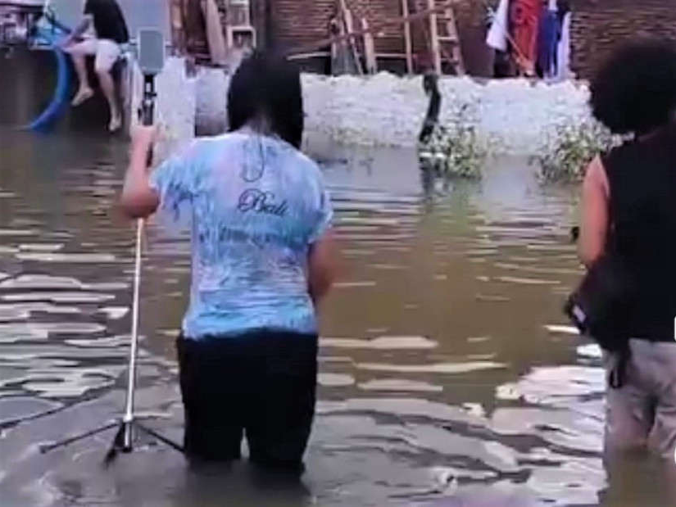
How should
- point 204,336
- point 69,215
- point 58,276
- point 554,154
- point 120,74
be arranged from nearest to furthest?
point 204,336 → point 58,276 → point 69,215 → point 554,154 → point 120,74

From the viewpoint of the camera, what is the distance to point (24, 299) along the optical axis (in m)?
9.37

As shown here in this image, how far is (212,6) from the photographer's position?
22500 mm

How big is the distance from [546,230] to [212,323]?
7165mm

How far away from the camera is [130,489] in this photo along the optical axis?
6117mm

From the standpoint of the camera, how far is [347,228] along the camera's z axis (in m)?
12.6

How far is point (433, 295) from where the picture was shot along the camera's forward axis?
9.88m

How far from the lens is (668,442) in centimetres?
616

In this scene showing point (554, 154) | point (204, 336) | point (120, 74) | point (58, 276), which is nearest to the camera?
point (204, 336)

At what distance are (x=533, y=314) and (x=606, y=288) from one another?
137 inches

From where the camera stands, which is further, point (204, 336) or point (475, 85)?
point (475, 85)

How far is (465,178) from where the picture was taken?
1683cm

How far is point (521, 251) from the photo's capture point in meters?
11.7

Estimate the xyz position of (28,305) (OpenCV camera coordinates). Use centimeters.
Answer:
(-144, 24, 922)

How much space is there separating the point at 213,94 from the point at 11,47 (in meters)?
3.19

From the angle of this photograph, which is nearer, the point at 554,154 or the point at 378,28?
the point at 554,154

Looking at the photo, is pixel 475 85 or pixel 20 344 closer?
pixel 20 344

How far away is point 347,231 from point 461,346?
390 cm

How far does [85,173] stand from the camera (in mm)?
16187

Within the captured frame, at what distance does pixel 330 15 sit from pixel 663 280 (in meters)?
17.2

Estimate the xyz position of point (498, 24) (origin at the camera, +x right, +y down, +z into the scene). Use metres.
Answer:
(1.75, -2.50, 21.52)

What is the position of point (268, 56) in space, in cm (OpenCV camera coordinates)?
(-21, -59, 598)

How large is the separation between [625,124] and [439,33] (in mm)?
16327
